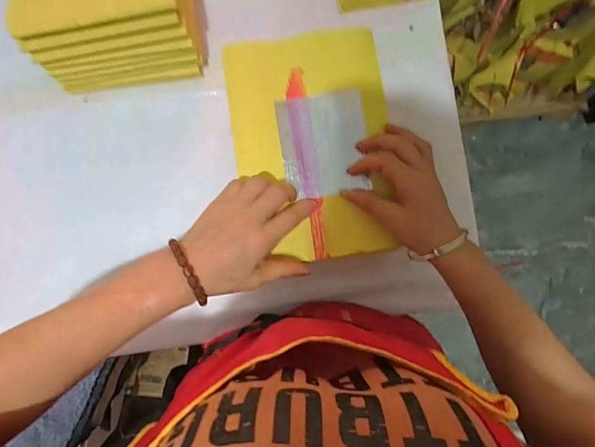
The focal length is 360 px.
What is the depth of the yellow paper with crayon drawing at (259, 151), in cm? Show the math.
Opposite edges: (298, 35), (328, 258)
Real span ≈ 22.1 cm
Span in pixels = sqrt((328 - 298)^2 + (258 - 35)^2) = 225 px
Distance from the camera = focal length * real span / span in pixels = 360 * 22.1 / 225 = 35.4 cm
